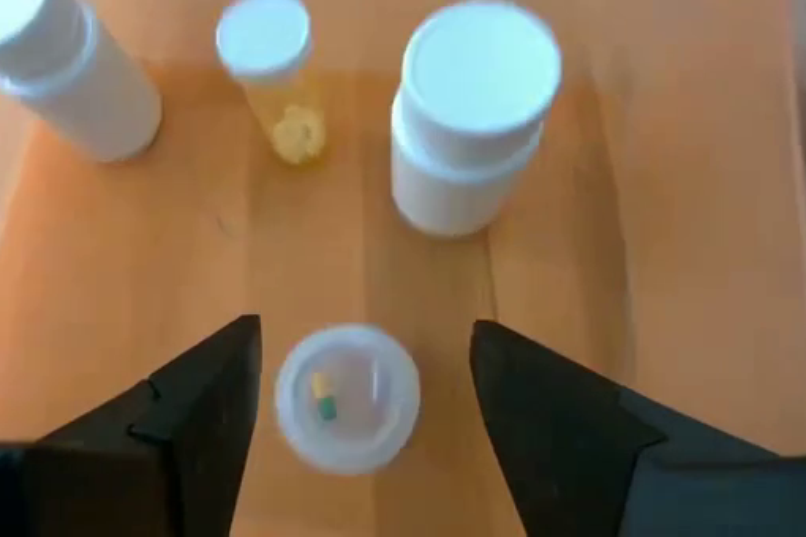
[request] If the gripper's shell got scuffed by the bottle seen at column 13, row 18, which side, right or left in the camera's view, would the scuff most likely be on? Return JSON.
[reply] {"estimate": "left"}
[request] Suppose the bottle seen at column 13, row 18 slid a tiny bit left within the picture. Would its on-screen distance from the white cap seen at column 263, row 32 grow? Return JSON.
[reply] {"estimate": "yes"}
